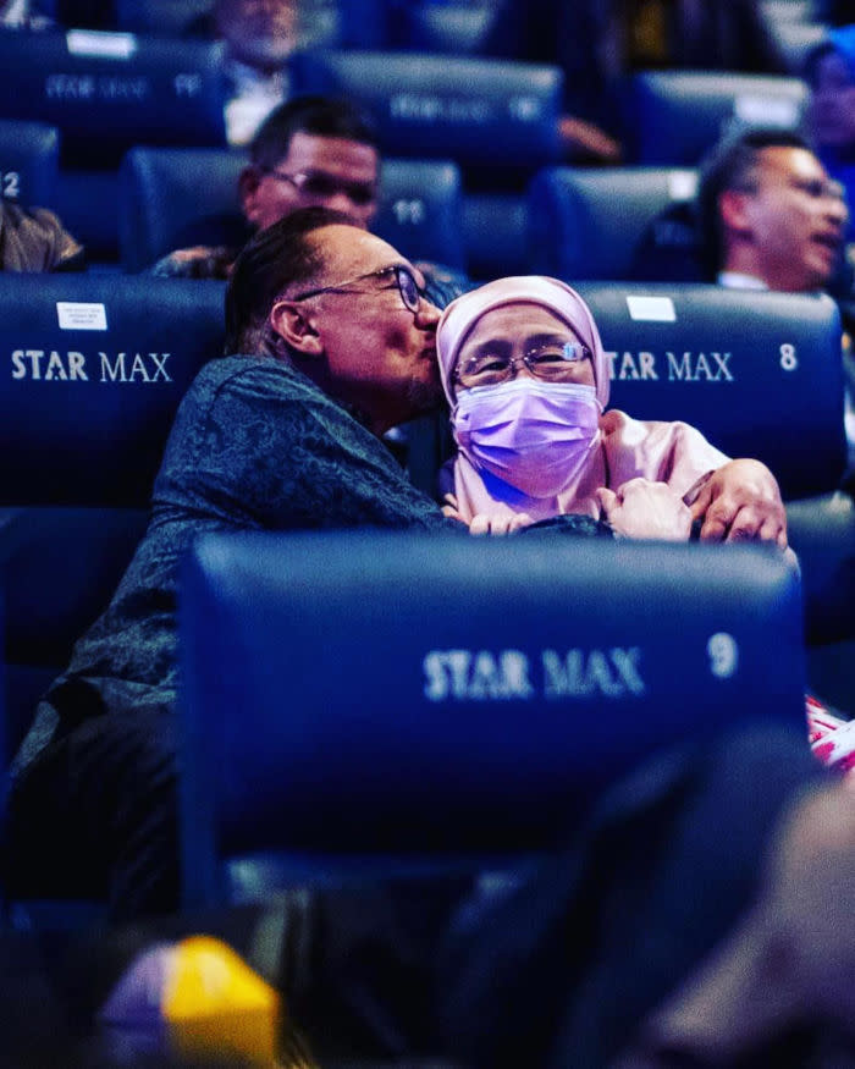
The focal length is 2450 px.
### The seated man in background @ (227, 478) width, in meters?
0.54

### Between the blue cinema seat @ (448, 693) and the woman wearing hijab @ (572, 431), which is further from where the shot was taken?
woman wearing hijab

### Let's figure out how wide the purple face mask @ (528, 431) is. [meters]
0.14

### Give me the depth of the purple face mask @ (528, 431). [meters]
2.43

